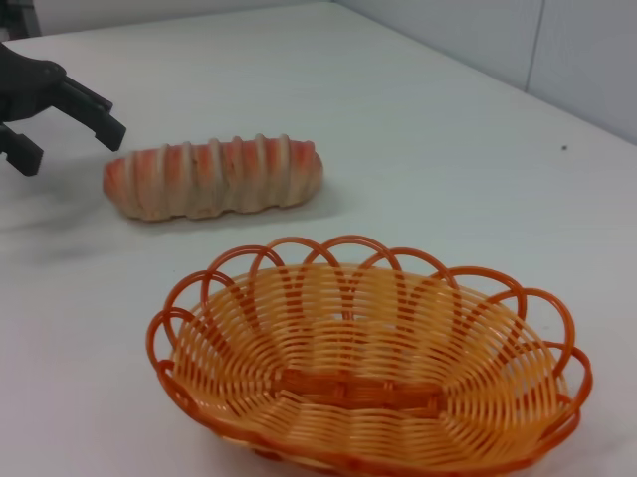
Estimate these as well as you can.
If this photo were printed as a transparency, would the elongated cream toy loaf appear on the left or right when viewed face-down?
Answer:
right
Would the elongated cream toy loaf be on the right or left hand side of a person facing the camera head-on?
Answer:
right
